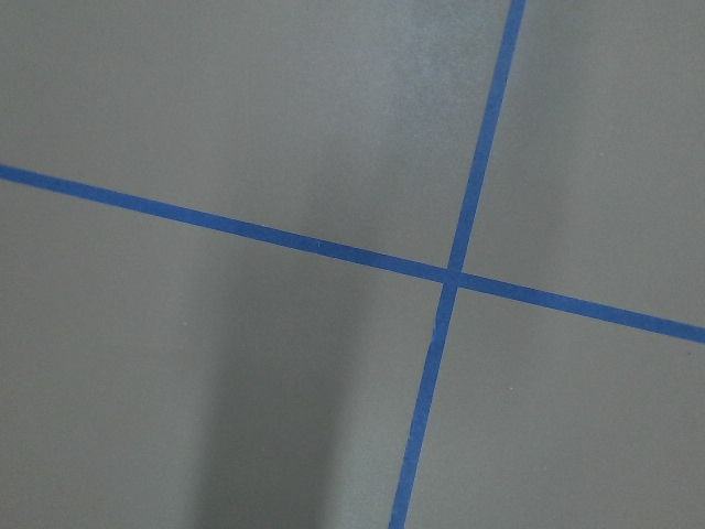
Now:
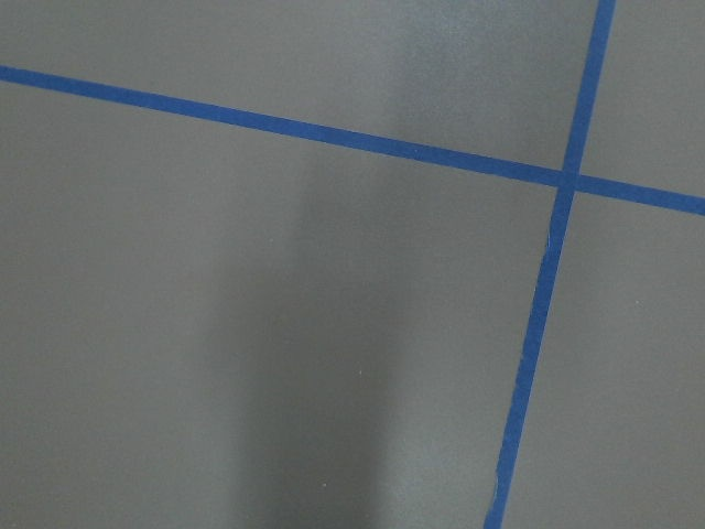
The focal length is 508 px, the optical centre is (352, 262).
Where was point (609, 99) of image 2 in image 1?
[489, 207]
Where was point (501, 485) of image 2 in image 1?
out of view
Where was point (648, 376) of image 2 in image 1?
[518, 452]
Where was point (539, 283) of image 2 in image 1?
[425, 368]
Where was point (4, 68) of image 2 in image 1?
out of view
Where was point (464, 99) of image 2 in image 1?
[363, 202]
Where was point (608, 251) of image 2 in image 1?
[486, 341]
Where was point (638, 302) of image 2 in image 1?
[510, 387]
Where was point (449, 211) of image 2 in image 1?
[348, 301]
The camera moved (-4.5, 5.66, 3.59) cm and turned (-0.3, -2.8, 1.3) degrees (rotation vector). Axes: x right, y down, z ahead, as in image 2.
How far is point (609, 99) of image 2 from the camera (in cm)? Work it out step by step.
In image 1: (489, 207)
Lens distortion: small
Corrected for the turn = (489, 207) rotated by (0.3, 2.8, -1.3) degrees = (515, 200)
Disparity in y = 200 − 99 = 101 px
Pixels from centre = 200 − 262 = -62 px
Depth = (focal length × move down − pixels from centre × move ahead) / disparity = (508 × 5.66 − (-62) × 3.59) / 101 = (2875.28 − (-222.58)) / 101 = 3097.86 / 101 = 30.7 cm
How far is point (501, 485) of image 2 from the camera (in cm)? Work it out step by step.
In image 1: out of view, so can't triangulate
Depth ≈ 31.1 cm
